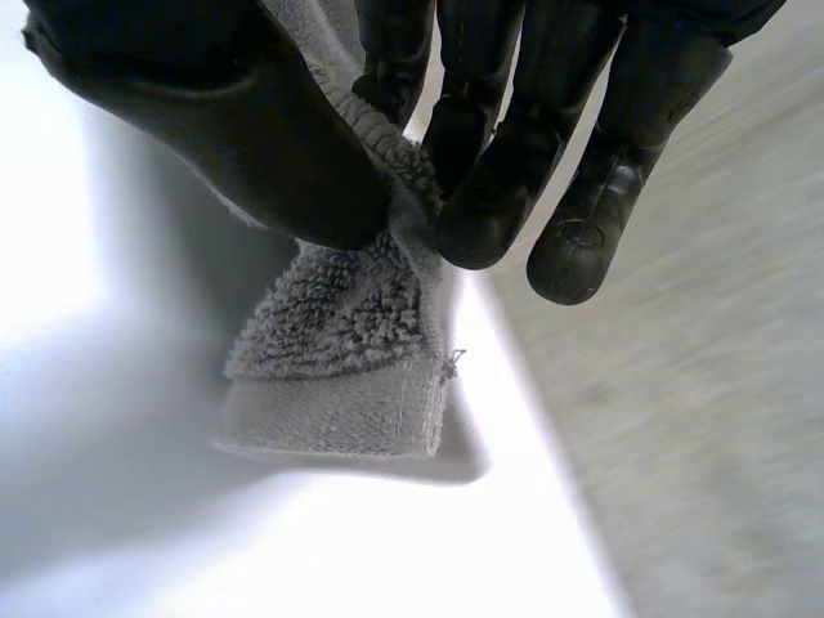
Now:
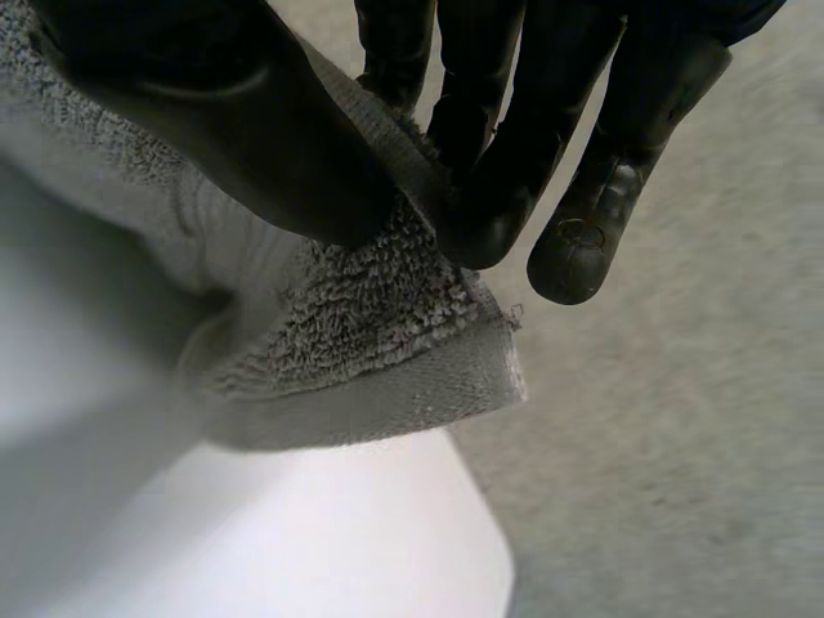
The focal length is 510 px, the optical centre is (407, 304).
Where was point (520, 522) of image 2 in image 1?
out of view
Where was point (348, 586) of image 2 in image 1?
out of view
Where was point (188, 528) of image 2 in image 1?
out of view
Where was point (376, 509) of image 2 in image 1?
out of view
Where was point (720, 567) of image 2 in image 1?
out of view
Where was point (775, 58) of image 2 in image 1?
out of view
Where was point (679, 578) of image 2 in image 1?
out of view
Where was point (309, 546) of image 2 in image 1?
out of view
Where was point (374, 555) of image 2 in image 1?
out of view
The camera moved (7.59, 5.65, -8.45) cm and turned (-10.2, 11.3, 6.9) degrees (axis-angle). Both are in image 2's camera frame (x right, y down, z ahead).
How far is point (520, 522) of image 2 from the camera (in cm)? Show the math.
In image 1: out of view, so can't triangulate
Depth by eye ≈ 69.8 cm
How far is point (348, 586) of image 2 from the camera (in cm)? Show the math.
In image 1: out of view, so can't triangulate
Depth by eye ≈ 40.3 cm
